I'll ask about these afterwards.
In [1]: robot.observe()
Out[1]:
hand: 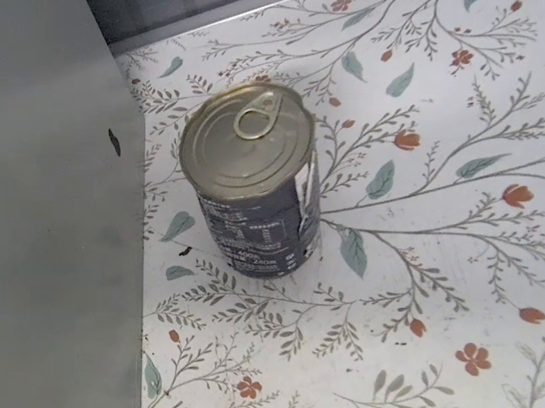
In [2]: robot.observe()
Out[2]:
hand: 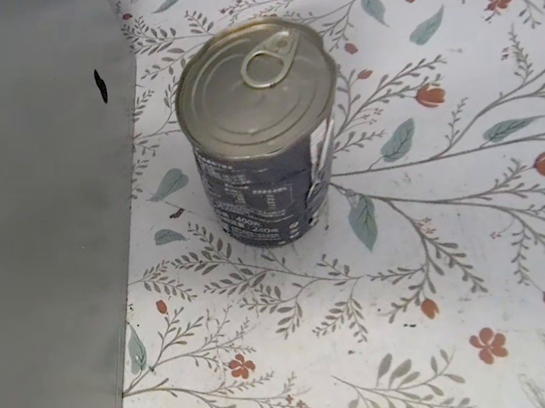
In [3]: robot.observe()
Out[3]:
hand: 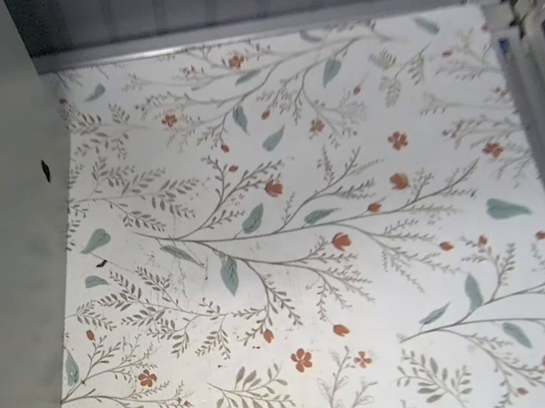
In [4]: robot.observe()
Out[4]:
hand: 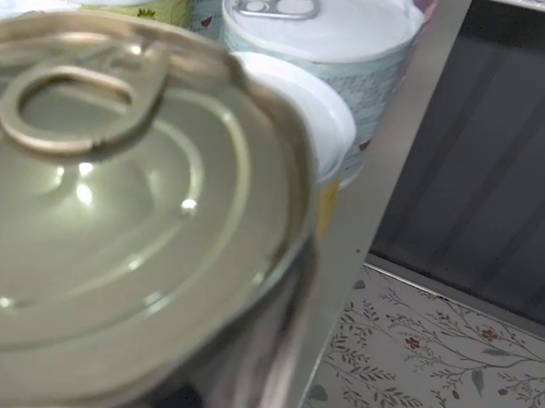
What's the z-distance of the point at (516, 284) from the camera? The depth is 689 millimeters.
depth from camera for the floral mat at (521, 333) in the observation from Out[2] 291 millimeters, roughly.
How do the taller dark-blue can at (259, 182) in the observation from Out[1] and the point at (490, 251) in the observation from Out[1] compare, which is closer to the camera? The taller dark-blue can at (259, 182) in the observation from Out[1], I think.
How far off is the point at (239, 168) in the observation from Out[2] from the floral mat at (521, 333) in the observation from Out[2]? About 172 millimeters.
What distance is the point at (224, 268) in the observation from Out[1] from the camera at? Approximately 358 millimeters.
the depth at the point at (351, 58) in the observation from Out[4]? The camera is 187 millimeters from the point at (351, 58) in the observation from Out[4].
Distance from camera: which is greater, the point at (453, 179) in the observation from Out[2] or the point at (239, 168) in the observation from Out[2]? The more distant is the point at (453, 179) in the observation from Out[2].
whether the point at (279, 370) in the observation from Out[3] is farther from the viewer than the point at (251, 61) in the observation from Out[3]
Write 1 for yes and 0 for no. 0
